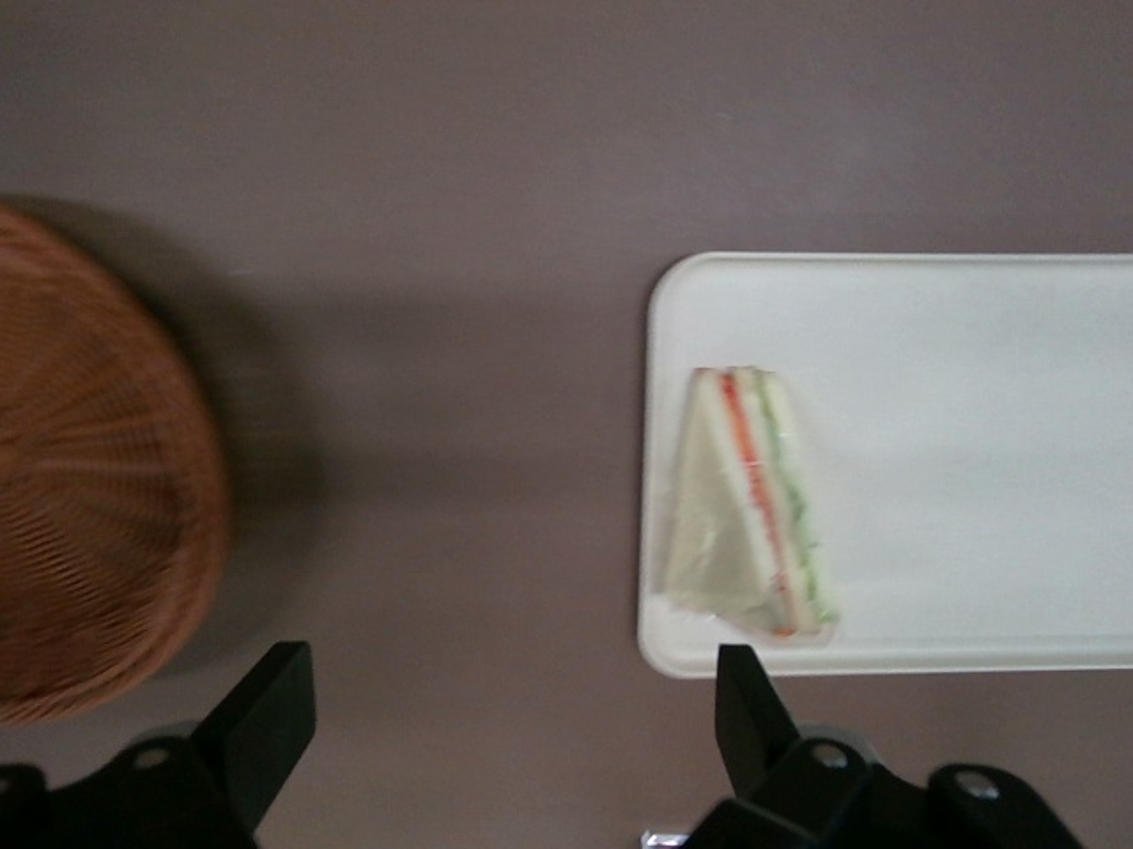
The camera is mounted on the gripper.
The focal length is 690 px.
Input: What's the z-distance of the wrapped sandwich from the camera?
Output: 35.6 centimetres
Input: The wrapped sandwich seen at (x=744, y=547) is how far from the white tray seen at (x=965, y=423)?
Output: 16.7 centimetres
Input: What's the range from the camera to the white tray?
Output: 40.7 centimetres
